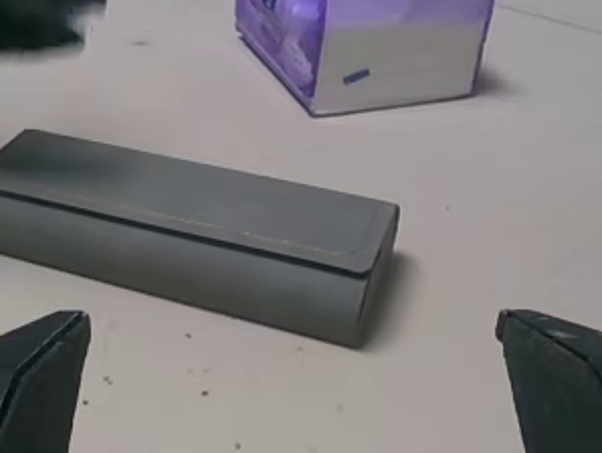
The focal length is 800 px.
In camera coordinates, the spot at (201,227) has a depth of 26.3 centimeters.
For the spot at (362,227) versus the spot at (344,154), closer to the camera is the spot at (362,227).
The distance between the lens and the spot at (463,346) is 26.5 centimeters.
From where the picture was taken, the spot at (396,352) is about 25.9 centimeters away.
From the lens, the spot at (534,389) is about 11.5 centimeters away.
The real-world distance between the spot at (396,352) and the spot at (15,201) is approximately 14.3 centimeters.
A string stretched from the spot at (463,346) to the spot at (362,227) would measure 5.1 centimeters.
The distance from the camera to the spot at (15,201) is 27.8 centimeters.
